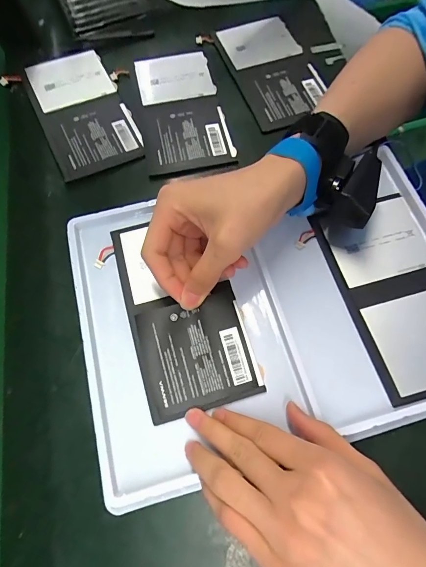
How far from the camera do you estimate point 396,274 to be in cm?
29.8

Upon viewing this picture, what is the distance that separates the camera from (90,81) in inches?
15.36

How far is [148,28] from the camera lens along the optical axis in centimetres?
41.9

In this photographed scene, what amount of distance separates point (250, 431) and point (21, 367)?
0.191 meters

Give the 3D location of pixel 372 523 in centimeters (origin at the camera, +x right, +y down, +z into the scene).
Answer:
(7.9, 11.8, 17.0)

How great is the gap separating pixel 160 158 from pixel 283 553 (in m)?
0.328

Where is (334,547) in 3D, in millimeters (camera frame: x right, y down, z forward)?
(59, 129, 169)

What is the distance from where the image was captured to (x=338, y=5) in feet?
1.415

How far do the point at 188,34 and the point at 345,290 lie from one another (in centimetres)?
34.9

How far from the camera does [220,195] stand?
0.804 feet

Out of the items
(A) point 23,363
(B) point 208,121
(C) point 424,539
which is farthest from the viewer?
(B) point 208,121

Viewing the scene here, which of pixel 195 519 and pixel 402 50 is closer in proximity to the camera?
pixel 195 519

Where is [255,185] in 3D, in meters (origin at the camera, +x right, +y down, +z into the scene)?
(0.031, -0.070, 0.250)

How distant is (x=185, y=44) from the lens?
1.383ft

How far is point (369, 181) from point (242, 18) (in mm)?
274

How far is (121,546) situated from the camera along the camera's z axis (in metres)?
0.234

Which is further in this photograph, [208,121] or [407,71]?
[208,121]

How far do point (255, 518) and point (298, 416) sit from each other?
74 mm

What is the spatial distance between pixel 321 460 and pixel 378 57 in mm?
324

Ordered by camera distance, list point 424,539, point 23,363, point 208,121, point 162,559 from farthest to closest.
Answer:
1. point 208,121
2. point 23,363
3. point 162,559
4. point 424,539

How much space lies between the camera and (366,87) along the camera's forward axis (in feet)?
0.974

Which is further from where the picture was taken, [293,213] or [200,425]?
[293,213]

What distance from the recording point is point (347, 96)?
29.9 centimetres
